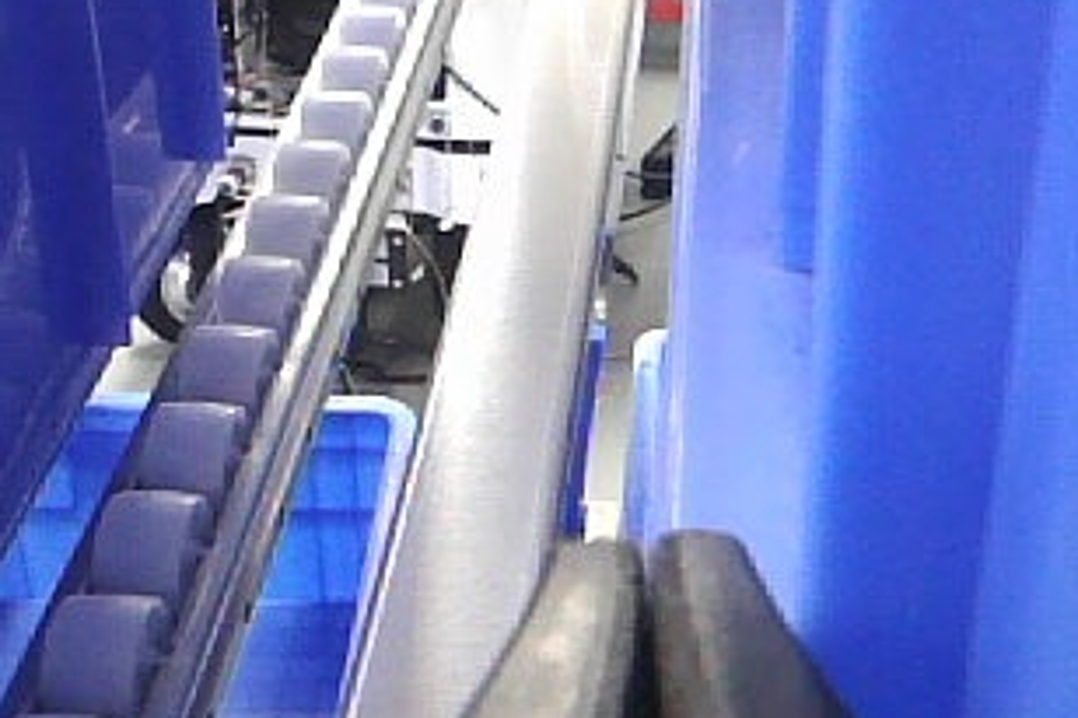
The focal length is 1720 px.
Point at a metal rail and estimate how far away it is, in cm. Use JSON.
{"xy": [477, 530], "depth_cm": 38.7}
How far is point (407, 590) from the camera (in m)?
0.37
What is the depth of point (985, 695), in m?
0.13
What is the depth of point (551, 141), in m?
0.56
